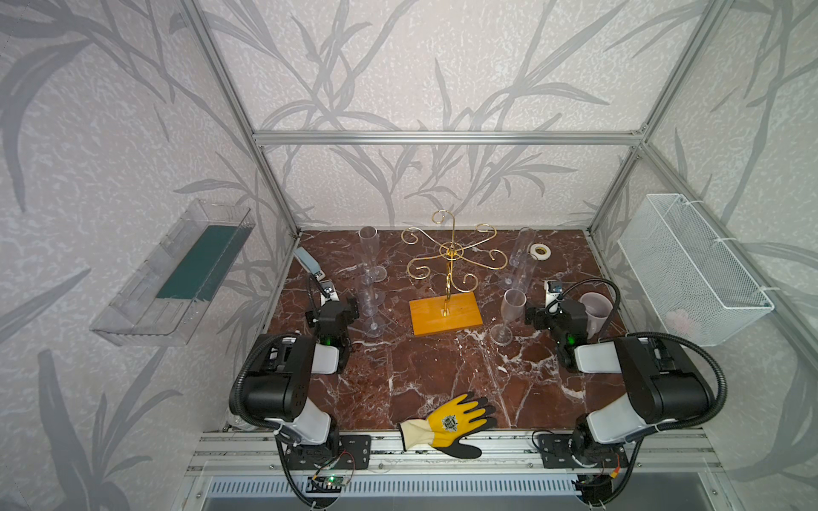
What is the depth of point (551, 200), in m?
1.20
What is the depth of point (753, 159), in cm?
66.9
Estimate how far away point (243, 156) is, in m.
0.95
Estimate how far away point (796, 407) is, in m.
0.59
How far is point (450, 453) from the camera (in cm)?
74.2
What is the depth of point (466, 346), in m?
0.93
